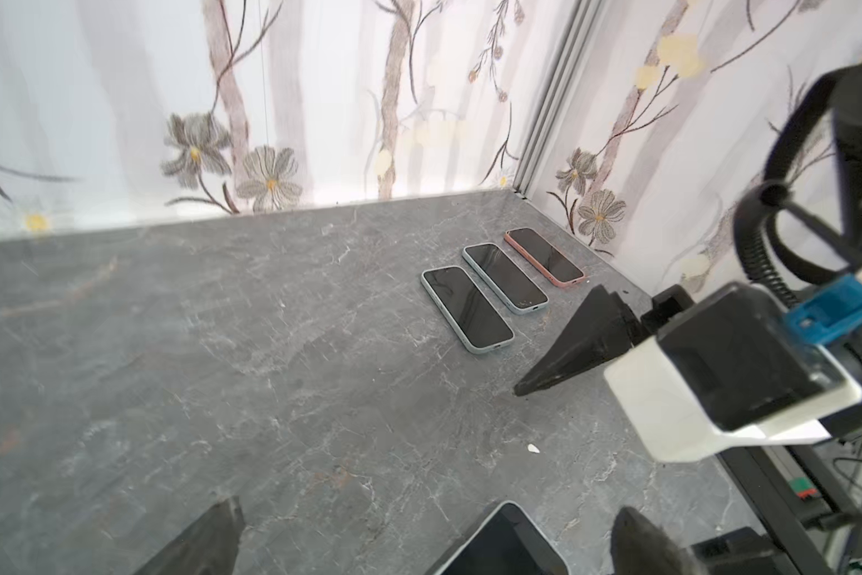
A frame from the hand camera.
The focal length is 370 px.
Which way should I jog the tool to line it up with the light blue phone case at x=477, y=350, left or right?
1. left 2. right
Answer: 2. right
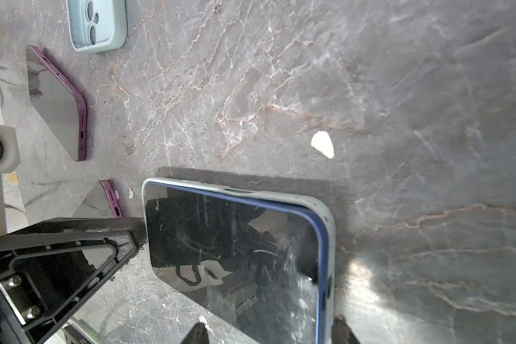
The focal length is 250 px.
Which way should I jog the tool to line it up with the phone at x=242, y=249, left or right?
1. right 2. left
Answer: 2. left
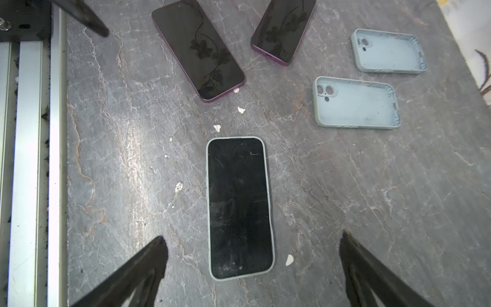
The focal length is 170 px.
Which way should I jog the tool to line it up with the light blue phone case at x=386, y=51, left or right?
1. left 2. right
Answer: 2. right
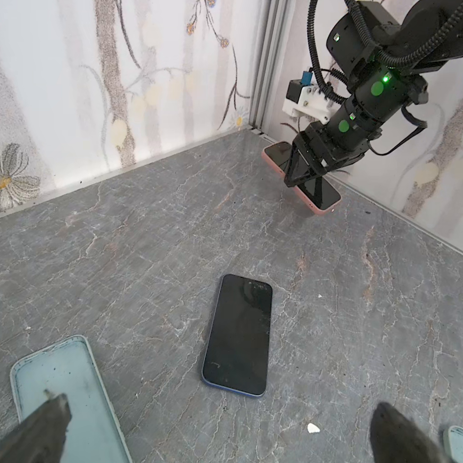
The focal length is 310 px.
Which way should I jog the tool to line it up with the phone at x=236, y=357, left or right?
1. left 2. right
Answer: 2. right
